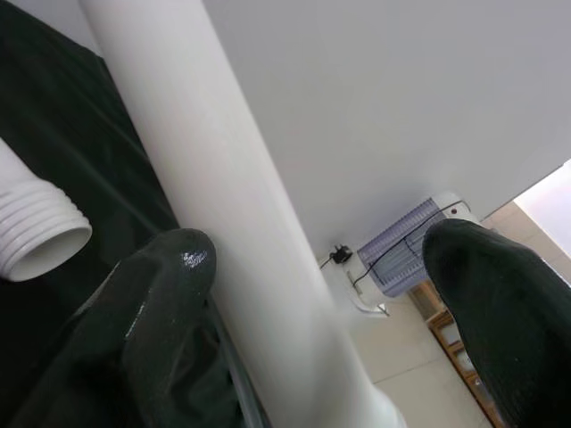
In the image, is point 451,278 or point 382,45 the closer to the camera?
point 451,278

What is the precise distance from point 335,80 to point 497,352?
569 millimetres

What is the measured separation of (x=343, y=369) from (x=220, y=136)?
72mm

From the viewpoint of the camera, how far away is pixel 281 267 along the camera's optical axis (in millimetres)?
98

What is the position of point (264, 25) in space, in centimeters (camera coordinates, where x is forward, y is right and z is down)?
(46.6, -3.3, -24.2)

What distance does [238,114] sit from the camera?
0.356 feet

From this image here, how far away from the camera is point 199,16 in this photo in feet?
0.362

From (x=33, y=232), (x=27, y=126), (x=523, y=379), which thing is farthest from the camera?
(x=27, y=126)

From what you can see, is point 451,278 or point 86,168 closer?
point 451,278

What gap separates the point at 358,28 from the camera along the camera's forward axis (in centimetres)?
52.3

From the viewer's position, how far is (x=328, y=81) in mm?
579

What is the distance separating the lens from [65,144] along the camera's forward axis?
0.912ft

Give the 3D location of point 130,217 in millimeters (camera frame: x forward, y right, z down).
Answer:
(275, -122, 4)

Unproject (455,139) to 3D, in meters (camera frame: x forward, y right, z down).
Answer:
(0.863, 0.395, -0.175)

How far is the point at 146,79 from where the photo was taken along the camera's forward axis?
0.102 m

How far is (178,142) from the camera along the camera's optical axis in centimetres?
10.1

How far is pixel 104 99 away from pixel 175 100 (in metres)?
0.322

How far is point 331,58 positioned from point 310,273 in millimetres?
515

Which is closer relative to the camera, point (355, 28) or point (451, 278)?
point (451, 278)

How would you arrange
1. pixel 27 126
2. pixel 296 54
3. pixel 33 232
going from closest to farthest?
pixel 33 232 → pixel 27 126 → pixel 296 54

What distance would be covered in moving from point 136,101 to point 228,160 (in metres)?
0.033

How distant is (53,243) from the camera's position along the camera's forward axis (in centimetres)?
18.0

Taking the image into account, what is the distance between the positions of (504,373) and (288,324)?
4.8 centimetres
